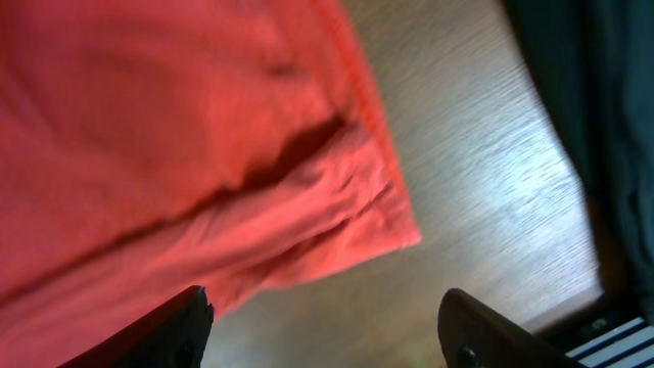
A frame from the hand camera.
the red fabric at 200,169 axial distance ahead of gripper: 0.13 m
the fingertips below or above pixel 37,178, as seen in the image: below
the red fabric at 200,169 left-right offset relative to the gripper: left 0.08 m
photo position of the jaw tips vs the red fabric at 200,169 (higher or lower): lower
